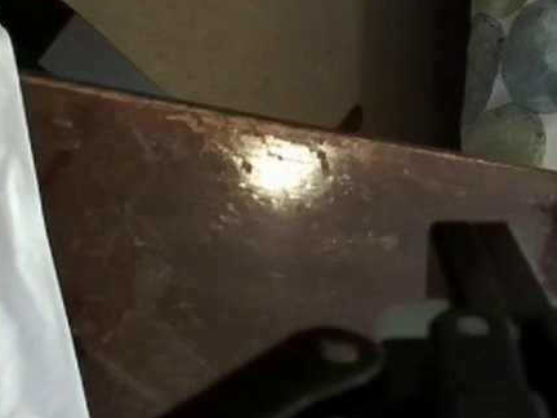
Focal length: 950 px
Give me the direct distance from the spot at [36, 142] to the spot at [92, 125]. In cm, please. The segment joining the spot at [36, 142] and the spot at [92, 125] has a length of 1.6 centimetres.
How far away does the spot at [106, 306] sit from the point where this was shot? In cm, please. Along the camera's viewing axis, the spot at [106, 306] is 25.0 centimetres out.
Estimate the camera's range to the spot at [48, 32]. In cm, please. The scene depth at the spot at [48, 32] is 92.0 centimetres.
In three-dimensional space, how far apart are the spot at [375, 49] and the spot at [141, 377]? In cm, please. Measured point to point, the spot at [375, 49] and the spot at [141, 377] are 109.6 centimetres apart.
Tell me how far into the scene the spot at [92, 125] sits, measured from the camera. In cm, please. Relative to the camera, the spot at [92, 125] sits at a depth of 25.6 centimetres.
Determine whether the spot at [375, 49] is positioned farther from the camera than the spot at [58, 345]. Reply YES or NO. YES
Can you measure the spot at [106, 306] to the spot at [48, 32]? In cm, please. The distance of the spot at [106, 306] from the spot at [48, 32] is about 72.1 centimetres.
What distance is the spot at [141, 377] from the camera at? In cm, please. In this image, the depth of the spot at [141, 377] is roughly 25.2 centimetres.
